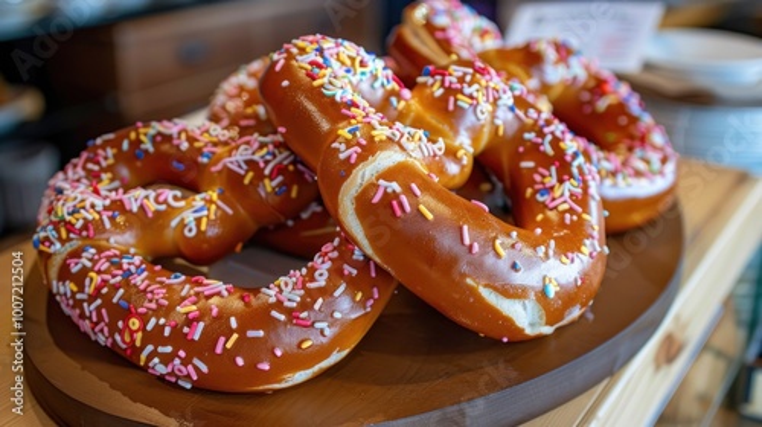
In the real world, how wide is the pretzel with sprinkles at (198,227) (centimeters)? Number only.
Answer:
12.9
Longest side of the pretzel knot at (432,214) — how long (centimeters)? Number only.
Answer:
14.6
